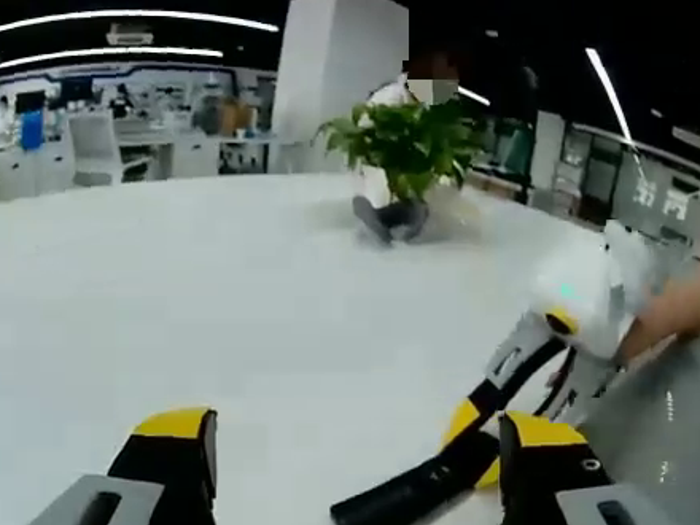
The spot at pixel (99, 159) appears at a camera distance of 1.553 m.
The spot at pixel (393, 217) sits 0.728 m from the camera.
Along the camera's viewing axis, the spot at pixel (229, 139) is 2.453 m out.
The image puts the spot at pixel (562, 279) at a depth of 0.169 m.
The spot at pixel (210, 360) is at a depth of 0.306 m.
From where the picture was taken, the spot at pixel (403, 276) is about 0.549 m away.
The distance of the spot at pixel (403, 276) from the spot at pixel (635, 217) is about 5.433 m.
